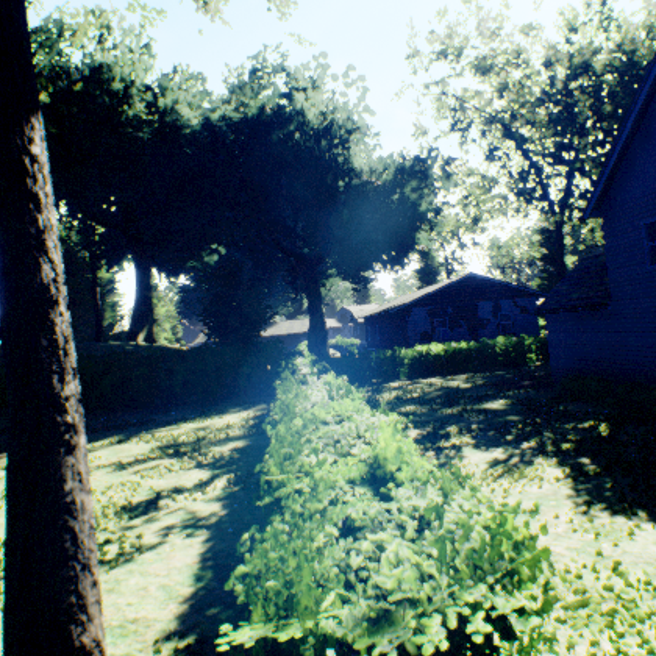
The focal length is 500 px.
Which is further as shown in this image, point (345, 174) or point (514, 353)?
point (345, 174)

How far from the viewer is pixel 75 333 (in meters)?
73.4

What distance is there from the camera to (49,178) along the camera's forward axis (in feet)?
15.1

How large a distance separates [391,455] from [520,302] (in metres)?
36.3

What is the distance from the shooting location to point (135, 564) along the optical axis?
845cm

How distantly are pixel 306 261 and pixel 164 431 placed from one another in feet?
87.7

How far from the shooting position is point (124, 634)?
647 cm

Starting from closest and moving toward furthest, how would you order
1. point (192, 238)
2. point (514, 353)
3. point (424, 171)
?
point (514, 353)
point (424, 171)
point (192, 238)

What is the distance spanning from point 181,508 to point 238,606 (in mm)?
4614

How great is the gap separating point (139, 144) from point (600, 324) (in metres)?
35.2

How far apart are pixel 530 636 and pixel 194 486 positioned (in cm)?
1104

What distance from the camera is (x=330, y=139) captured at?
38.7m

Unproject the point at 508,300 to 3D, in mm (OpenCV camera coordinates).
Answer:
(13785, -2184, 37420)

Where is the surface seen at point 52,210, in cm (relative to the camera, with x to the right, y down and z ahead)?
(-250, -109, 460)

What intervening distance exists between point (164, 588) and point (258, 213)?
1466 inches

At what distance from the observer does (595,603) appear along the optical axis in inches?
231

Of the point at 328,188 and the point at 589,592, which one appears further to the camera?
the point at 328,188

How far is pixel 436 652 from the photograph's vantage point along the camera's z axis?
215cm

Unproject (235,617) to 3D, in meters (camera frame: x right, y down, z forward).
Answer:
(-1.14, 3.57, 6.55)

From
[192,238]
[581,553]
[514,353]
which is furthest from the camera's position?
[192,238]

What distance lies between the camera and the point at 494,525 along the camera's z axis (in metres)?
2.62

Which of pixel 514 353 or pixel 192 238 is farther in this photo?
pixel 192 238

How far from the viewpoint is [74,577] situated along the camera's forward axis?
4.39 m
